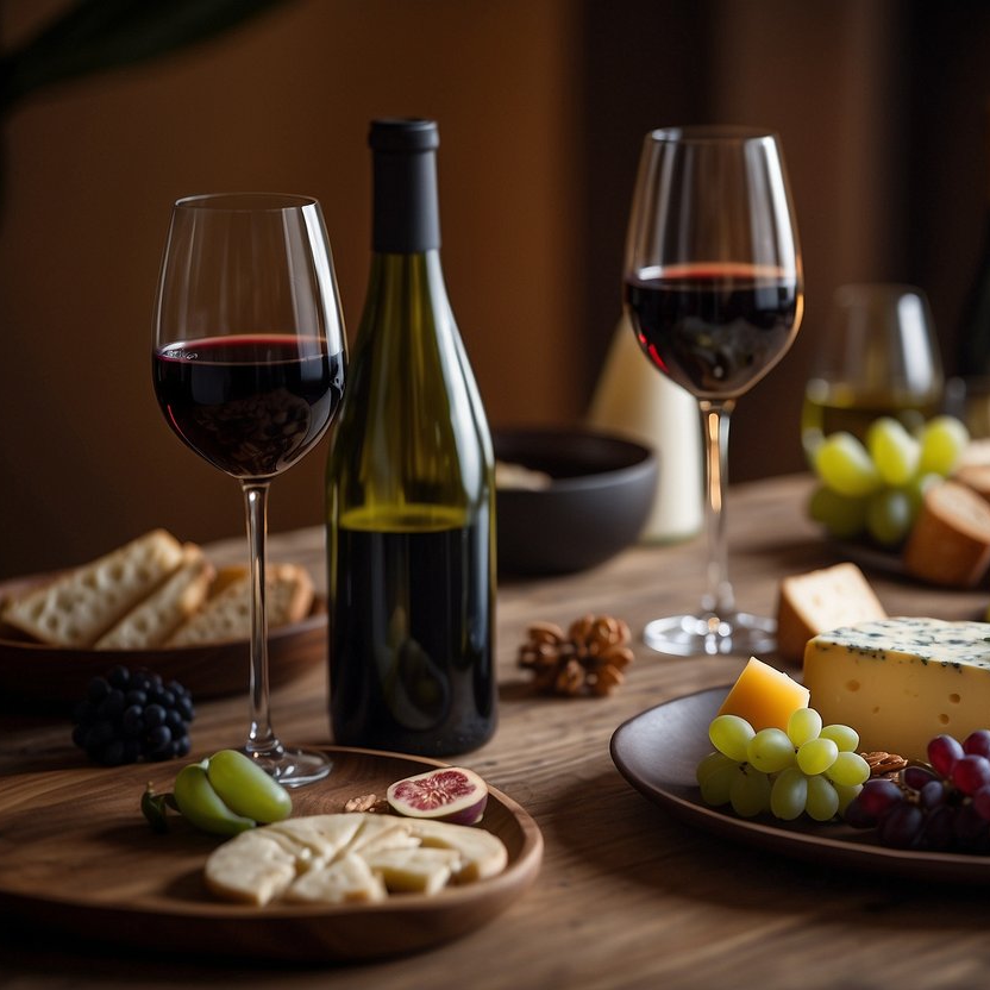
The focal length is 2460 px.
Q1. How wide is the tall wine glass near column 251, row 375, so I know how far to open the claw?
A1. 7.4 centimeters

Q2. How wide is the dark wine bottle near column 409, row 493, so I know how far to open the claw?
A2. 7.1 centimeters

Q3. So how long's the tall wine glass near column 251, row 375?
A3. 23.3 centimeters

